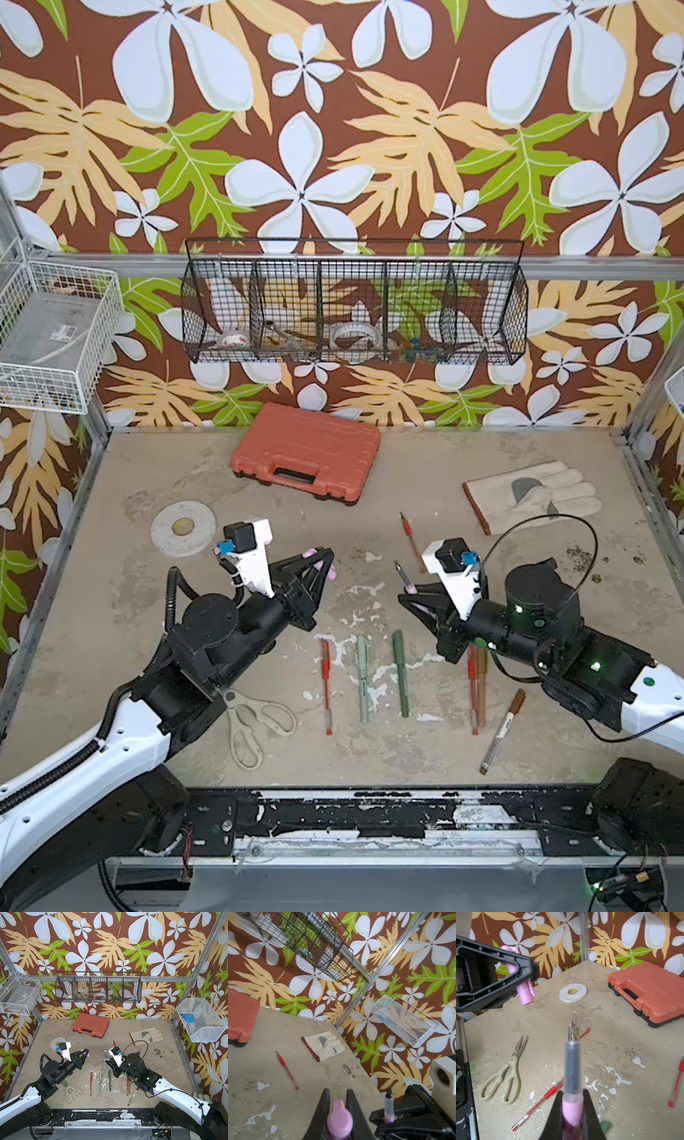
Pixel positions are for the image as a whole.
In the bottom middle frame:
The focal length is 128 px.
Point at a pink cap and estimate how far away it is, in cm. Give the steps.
Location: (339, 1119)
Endpoints: (327, 1120), (353, 1120)
Size in the image = 353 - 327 = 26 px
Actual size ≈ 1.3 cm
Depth = focal length * actual size / size in the image = 128 * 1.3 / 26 = 6.4 cm
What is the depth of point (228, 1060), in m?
0.32
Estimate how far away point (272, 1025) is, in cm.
50.6
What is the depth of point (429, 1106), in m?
0.18
